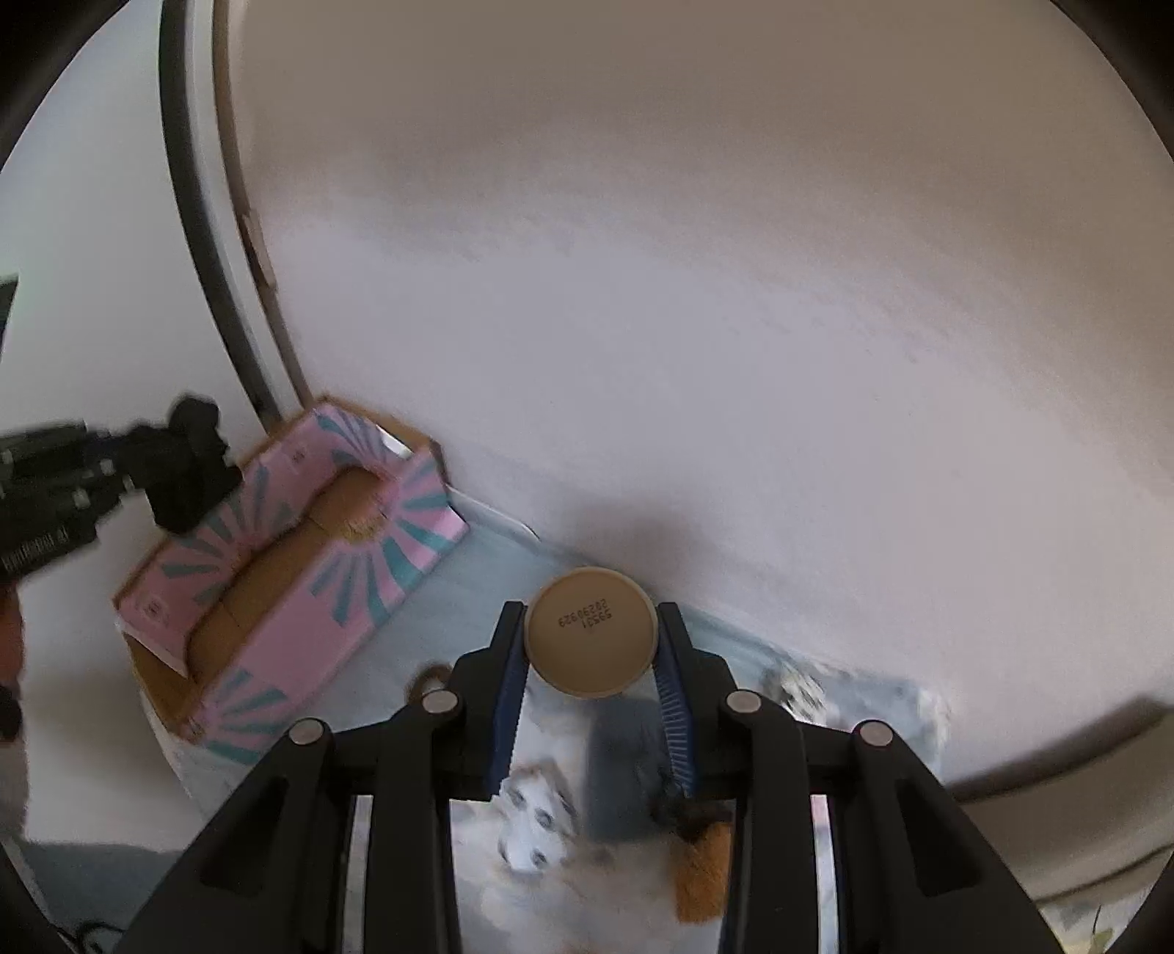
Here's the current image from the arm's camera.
Input: The round tan container less wide than 0.7 inches? (Y/N)
Output: N.
Input: distance camera the pale blue cloth
Output: 14 inches.
Input: Compute the depth of the box in camera coordinates.
Output: 15 inches.
